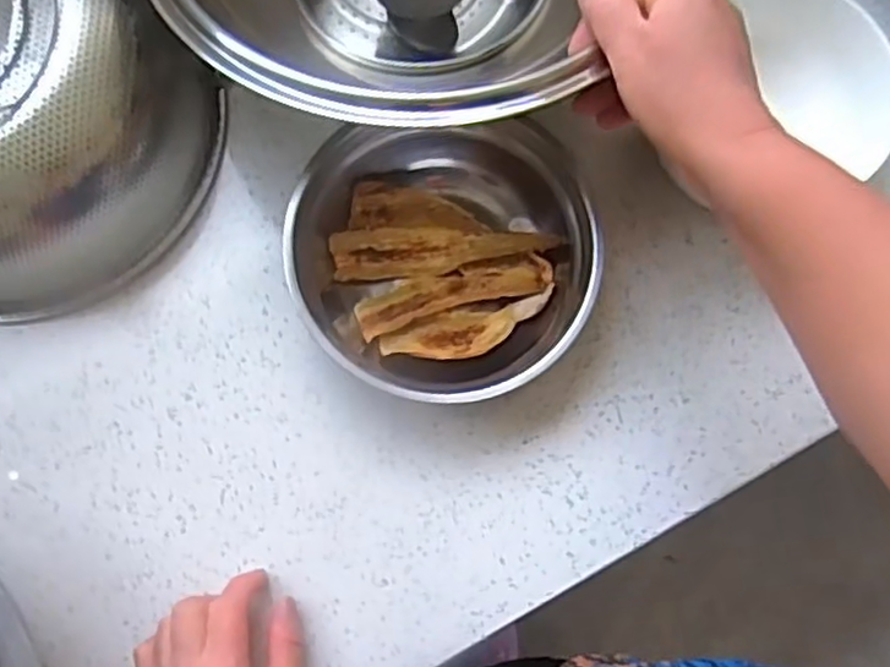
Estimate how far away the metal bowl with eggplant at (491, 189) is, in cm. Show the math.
Edge pixels: (282, 261), (603, 261)
Physical span ≈ 19.8 cm
Apparent span = 603 − 282 = 321 px
Focal length ≈ 780 px
Depth = focal length × physical span / apparent span = 780 × 19.8 / 321 = 48.1 cm
